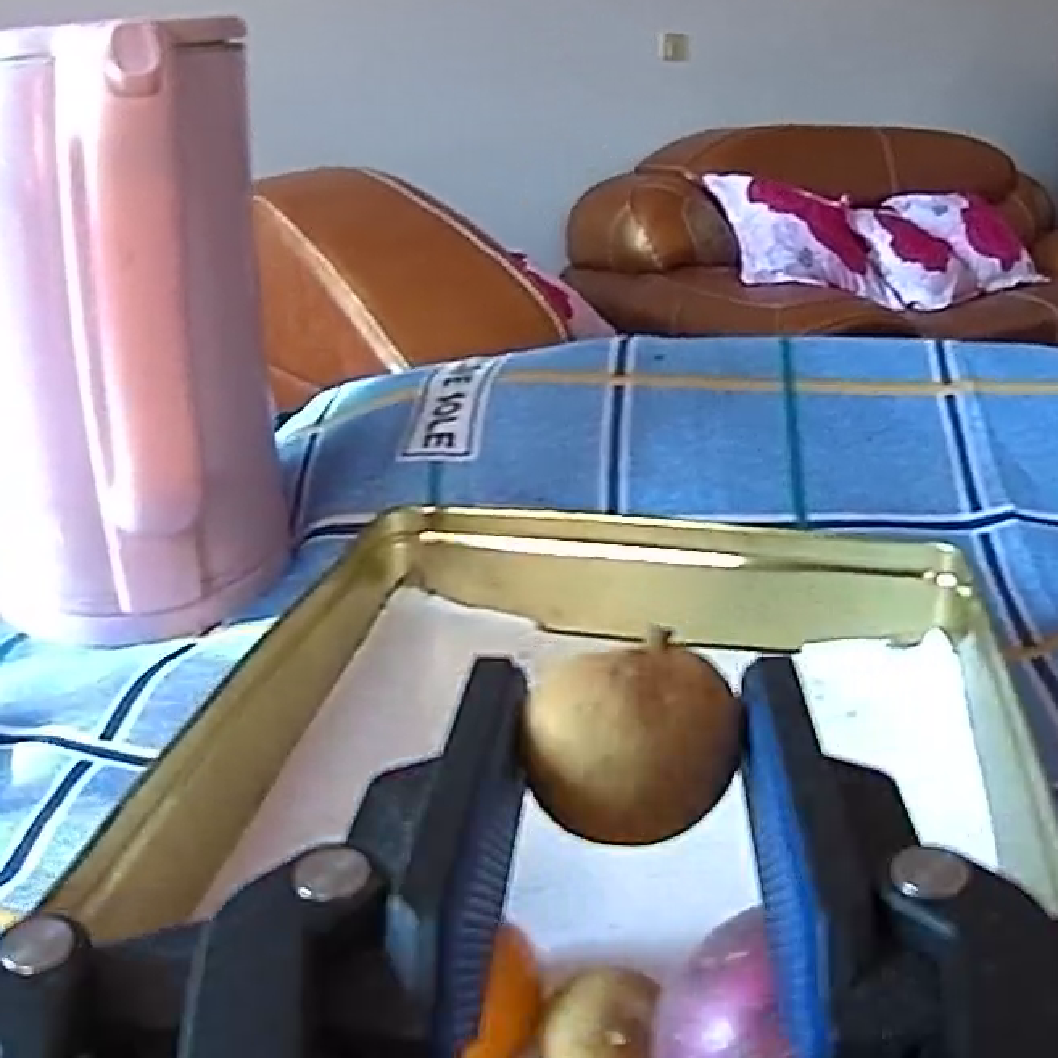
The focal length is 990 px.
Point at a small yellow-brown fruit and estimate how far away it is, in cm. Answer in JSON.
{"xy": [628, 730], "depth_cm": 10.3}
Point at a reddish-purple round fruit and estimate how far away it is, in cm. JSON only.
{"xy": [719, 1042], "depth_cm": 14.2}
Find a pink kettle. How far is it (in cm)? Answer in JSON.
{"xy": [100, 258], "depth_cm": 24.6}
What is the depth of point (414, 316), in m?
1.235
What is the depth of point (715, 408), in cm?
44.4
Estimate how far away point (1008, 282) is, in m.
2.887
